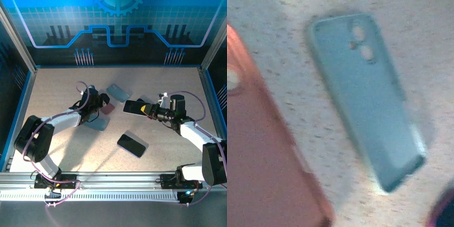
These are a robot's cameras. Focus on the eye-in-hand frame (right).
the teal case at pixel <365, 95> actual length (cm): 15.1
